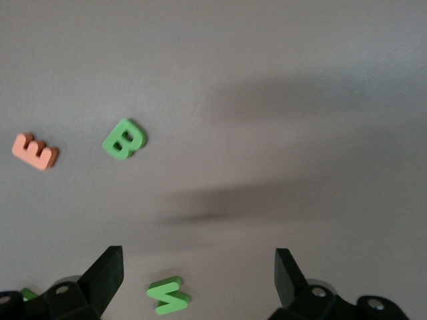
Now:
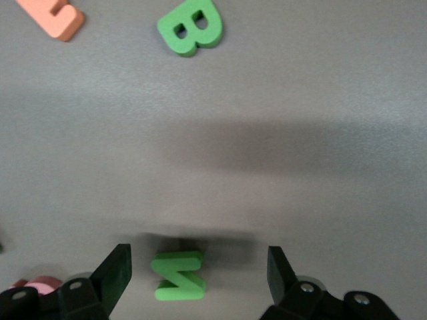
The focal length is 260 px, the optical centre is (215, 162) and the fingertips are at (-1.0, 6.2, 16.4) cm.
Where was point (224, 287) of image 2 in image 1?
[201, 297]
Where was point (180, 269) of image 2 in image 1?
[166, 291]
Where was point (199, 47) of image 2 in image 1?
[132, 152]
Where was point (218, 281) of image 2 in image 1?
[196, 293]
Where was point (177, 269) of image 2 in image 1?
[164, 292]
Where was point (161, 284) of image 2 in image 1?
[157, 304]
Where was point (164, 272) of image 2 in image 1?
[156, 296]
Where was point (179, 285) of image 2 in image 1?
[169, 302]
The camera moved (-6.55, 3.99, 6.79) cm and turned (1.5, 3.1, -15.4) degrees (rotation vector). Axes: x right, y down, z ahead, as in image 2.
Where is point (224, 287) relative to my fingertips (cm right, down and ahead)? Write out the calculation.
Match in image 1: (201, 297)
Lens distortion: small
With the camera's turn undone = (201, 297) rotated by (-1.5, -3.1, 15.4) degrees = (150, 296)
Disparity in x = 150 - 224 = -74 px
Pixels from centre = 150 - 215 = -65 px
Depth = (focal length * move right - pixels from centre * move ahead) / disparity = (260 * (-6.55) - (-65) * 6.79) / (-74) = (-1703 - (-441.35)) / (-74) = -1261.65 / (-74) = 17.0 cm
Right of the camera = (x - centre x) * depth / focal length = (224 - 215) * 17.0 / 260 = 0.6 cm
Down from the camera = (y - centre y) * depth / focal length = (287 - 162) * 17.0 / 260 = 8.2 cm
Offset = (right, down, depth) - fingertips = (0.6, 8.2, 17.0) - (-1.0, 6.2, 16.4) = (1.6, 2.0, 0.6) cm
If I closed now, would that point be between the fingertips? no
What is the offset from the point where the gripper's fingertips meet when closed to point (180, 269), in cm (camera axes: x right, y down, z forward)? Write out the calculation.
Match in image 1: (166, 291)
Lens distortion: small
With the camera's turn undone = (166, 291) rotated by (-1.5, -3.1, 15.4) degrees = (116, 281)
Disparity in x = 116 - 180 = -64 px
Pixels from centre = 116 - 215 = -99 px
Depth = (focal length * move right - pixels from centre * move ahead) / disparity = (260 * (-6.55) - (-99) * 6.79) / (-64) = (-1703 - (-672.21)) / (-64) = -1030.79 / (-64) = 16.1 cm
Right of the camera = (x - centre x) * depth / focal length = (180 - 215) * 16.1 / 260 = -2.2 cm
Down from the camera = (y - centre y) * depth / focal length = (269 - 162) * 16.1 / 260 = 6.6 cm
Offset = (right, down, depth) - fingertips = (-2.2, 6.6, 16.1) - (-1.0, 6.2, 16.4) = (-1.2, 0.4, -0.3) cm
If I closed now, would that point be between the fingertips? yes
